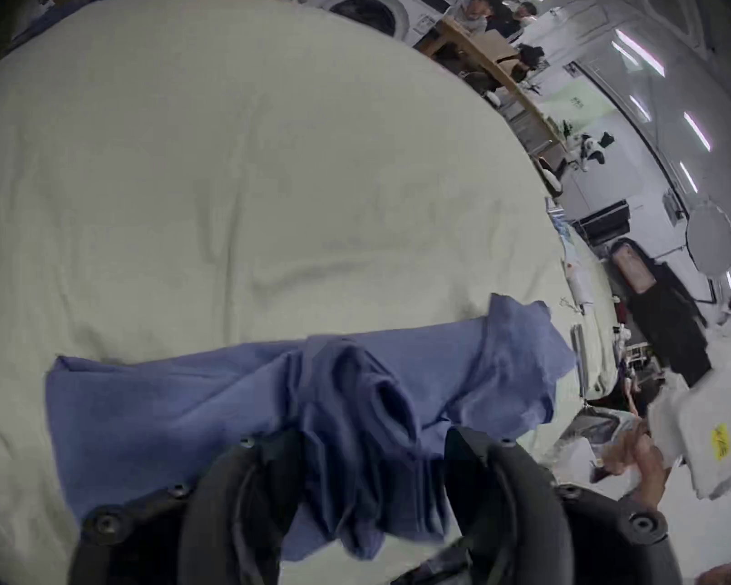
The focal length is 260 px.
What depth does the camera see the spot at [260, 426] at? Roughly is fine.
approximately 10 cm
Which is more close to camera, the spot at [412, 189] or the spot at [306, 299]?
the spot at [306, 299]
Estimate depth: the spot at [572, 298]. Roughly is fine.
approximately 50 cm
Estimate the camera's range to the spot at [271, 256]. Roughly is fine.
approximately 15 cm
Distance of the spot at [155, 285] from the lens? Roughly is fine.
approximately 11 cm
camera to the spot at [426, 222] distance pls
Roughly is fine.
approximately 25 cm
